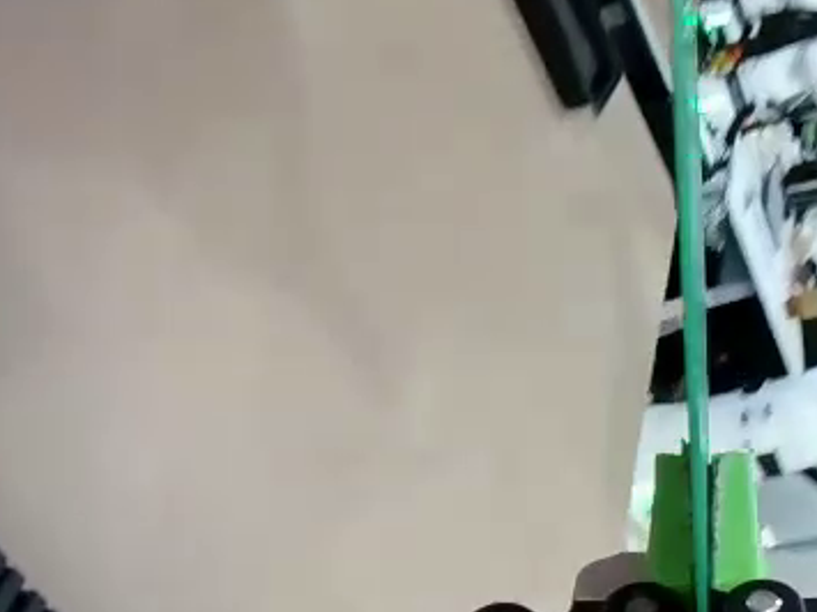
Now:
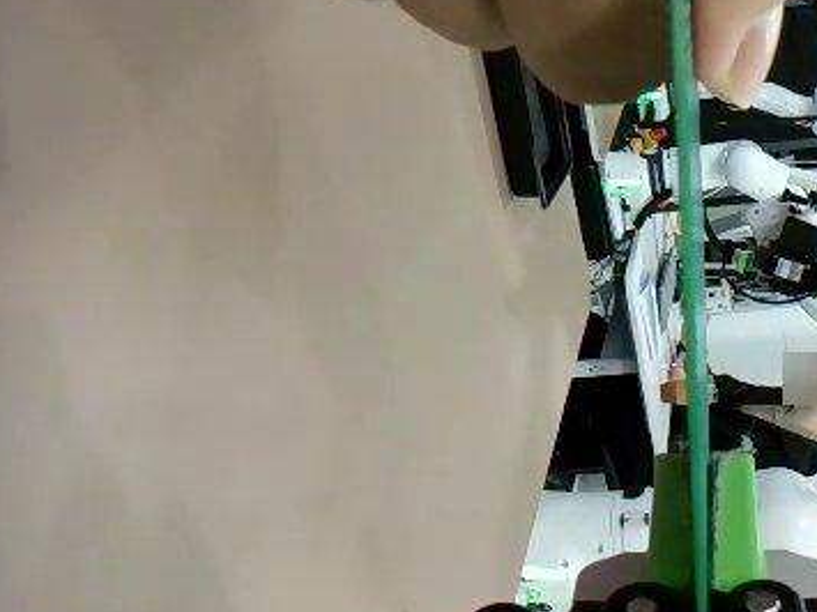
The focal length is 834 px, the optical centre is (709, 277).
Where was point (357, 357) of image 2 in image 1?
[411, 256]
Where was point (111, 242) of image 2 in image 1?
[133, 159]
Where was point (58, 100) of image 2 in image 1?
[66, 47]
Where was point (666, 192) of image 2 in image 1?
[748, 107]
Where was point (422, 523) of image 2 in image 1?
[509, 413]
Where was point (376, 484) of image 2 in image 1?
[449, 374]
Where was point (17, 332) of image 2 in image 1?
[50, 237]
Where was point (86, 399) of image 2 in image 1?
[123, 292]
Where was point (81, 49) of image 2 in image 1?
[81, 5]
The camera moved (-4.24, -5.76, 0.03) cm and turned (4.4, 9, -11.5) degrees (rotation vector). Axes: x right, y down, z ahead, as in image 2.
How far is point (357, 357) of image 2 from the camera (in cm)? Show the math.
In image 1: (411, 256)
Lens distortion: too large to triangulate
Depth by eye ≈ 39.4 cm
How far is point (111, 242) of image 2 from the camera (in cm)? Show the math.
In image 1: (133, 159)
Lens distortion: too large to triangulate
Depth by eye ≈ 21.8 cm
